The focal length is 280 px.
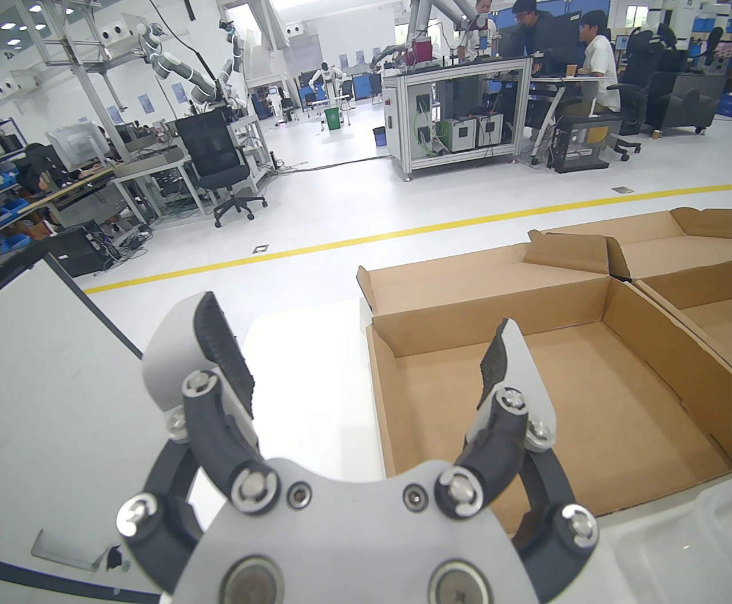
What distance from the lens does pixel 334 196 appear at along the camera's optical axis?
286.3 cm

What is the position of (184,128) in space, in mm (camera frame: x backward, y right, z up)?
(-2540, -1671, 1711)

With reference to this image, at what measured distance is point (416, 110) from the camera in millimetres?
2552

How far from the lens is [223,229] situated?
2743 mm

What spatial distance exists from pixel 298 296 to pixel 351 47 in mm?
5928

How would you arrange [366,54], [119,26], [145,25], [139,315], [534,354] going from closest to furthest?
[534,354], [139,315], [145,25], [119,26], [366,54]

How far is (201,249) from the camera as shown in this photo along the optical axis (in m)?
2.475

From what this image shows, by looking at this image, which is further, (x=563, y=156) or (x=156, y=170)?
(x=156, y=170)

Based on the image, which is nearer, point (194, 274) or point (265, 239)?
point (194, 274)

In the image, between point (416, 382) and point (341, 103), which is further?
point (341, 103)

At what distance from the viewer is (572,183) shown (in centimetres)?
222.8

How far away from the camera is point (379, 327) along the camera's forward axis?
1.170 feet

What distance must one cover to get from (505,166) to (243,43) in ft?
11.406

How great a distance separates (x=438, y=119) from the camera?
2854 millimetres

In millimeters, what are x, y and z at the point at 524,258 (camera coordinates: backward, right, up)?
(-522, 325, 92)

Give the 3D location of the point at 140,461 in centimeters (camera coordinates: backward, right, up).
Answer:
(-46.2, -38.4, -27.8)

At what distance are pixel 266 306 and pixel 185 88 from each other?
136.31 inches

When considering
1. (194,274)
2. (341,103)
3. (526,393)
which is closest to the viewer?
(526,393)

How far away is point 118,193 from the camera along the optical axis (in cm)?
327.4

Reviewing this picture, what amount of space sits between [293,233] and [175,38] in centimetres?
285.2

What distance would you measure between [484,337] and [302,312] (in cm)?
29.9

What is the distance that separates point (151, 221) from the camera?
337.5 cm

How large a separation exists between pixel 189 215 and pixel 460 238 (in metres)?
3.128
